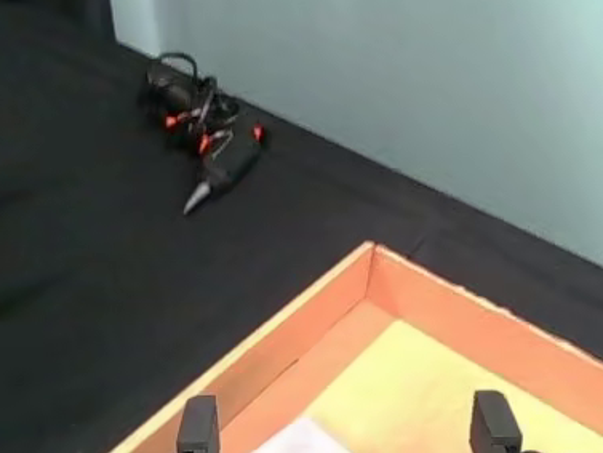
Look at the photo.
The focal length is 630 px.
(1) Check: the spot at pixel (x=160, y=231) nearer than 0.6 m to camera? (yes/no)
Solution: yes
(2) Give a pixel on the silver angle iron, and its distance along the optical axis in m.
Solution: can't see any silver angle iron
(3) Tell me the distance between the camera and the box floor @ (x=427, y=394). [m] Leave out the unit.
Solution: 0.323
